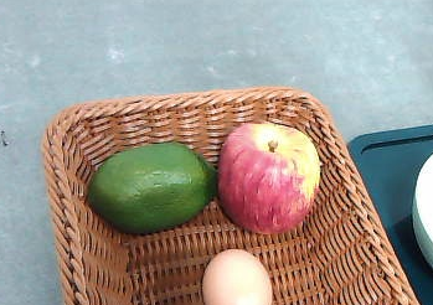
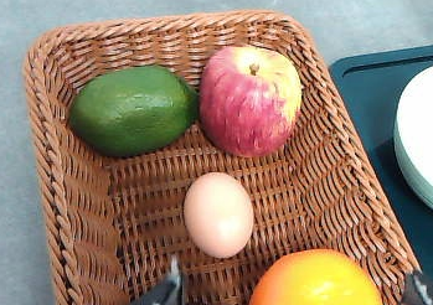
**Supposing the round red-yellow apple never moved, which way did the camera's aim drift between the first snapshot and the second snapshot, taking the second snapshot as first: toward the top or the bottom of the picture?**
the top

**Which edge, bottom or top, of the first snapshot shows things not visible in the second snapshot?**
top

